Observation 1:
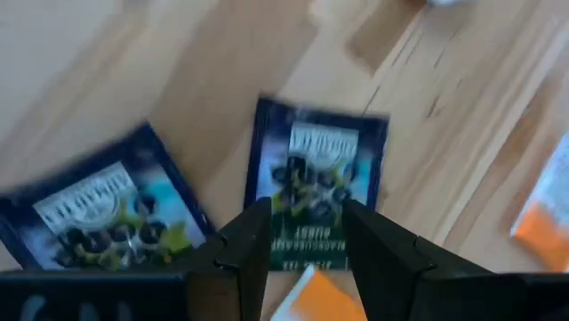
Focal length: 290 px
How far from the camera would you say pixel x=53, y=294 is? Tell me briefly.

In camera coordinates, pixel x=53, y=294 has a depth of 1.4 in.

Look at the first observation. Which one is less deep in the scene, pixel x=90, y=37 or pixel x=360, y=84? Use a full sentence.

Comparing pixel x=90, y=37 and pixel x=360, y=84, the smaller distance from the camera belongs to pixel x=90, y=37.

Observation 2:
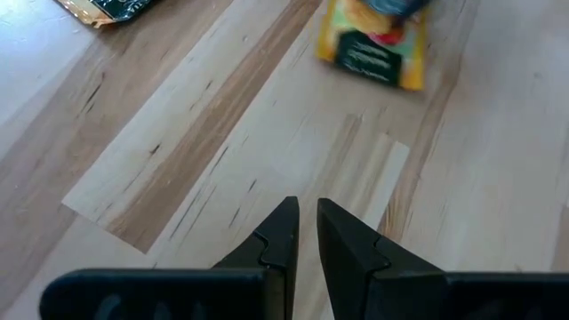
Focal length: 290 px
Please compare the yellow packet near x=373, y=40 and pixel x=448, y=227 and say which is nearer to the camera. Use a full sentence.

Of the yellow packet near x=373, y=40 and pixel x=448, y=227, the camera is closer to pixel x=448, y=227.

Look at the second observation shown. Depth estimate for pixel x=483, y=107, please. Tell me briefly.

Along the camera's viewing axis, pixel x=483, y=107 is 6.8 in out.

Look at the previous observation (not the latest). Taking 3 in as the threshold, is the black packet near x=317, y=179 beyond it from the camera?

Yes.

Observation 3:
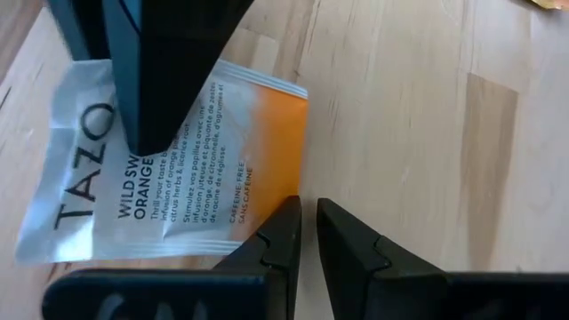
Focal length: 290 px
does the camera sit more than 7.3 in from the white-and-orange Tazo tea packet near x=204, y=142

No.

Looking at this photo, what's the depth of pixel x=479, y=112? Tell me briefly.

The image puts pixel x=479, y=112 at a depth of 4.6 in.

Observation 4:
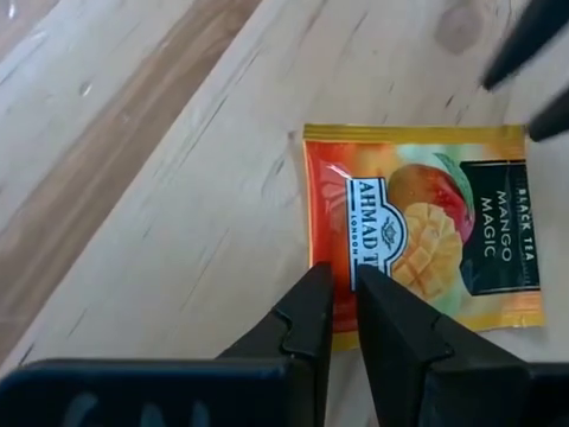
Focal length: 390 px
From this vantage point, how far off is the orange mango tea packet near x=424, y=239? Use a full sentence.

In camera coordinates, the orange mango tea packet near x=424, y=239 has a depth of 4.2 in.

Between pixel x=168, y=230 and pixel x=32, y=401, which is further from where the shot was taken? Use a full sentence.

Of pixel x=32, y=401 and pixel x=168, y=230, the more distant from the viewpoint is pixel x=168, y=230.

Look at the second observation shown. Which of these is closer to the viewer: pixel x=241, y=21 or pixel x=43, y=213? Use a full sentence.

Comparing pixel x=241, y=21 with pixel x=43, y=213, the nearer to the camera is pixel x=43, y=213.

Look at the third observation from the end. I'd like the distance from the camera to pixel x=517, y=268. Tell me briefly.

The z-distance from the camera to pixel x=517, y=268 is 5.7 in.

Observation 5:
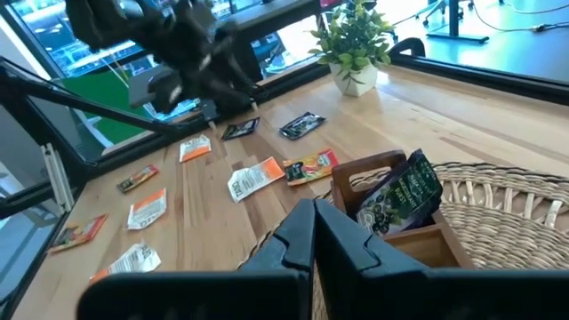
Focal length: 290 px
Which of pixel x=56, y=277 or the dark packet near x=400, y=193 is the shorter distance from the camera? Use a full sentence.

Of pixel x=56, y=277 and the dark packet near x=400, y=193, the camera is closer to the dark packet near x=400, y=193.

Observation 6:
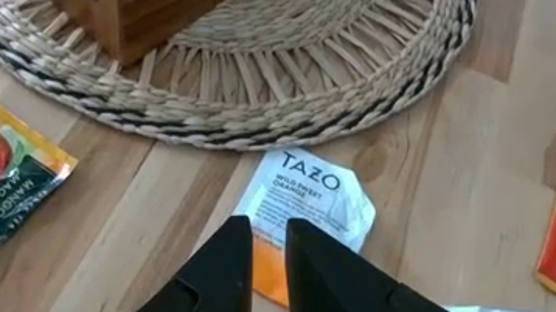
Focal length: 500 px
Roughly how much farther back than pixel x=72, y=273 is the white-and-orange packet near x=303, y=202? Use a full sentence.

Relative to pixel x=72, y=273, the white-and-orange packet near x=303, y=202 is further back by 1.7 in.

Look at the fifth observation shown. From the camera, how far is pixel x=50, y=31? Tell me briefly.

In camera coordinates, pixel x=50, y=31 has a depth of 102.6 in.

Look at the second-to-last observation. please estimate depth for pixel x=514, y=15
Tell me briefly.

The range from the camera to pixel x=514, y=15 is 113.0 in.

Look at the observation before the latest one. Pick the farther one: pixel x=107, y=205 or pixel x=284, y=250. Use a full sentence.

Comparing how far pixel x=107, y=205 and pixel x=284, y=250 are from the camera, the farther is pixel x=107, y=205.

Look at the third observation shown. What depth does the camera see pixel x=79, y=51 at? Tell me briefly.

The scene depth at pixel x=79, y=51 is 2.8 in.

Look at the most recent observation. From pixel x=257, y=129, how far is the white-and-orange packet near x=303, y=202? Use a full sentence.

The distance from pixel x=257, y=129 to the white-and-orange packet near x=303, y=202 is 1.9 in.

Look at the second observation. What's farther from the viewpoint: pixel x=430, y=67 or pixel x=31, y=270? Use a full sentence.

Between pixel x=430, y=67 and pixel x=31, y=270, the one lying at greater depth is pixel x=430, y=67.

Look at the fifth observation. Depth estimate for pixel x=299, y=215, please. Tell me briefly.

From the lens, pixel x=299, y=215 is about 3.5 in away.

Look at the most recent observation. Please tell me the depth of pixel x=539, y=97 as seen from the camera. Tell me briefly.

In camera coordinates, pixel x=539, y=97 has a depth of 13.6 in.

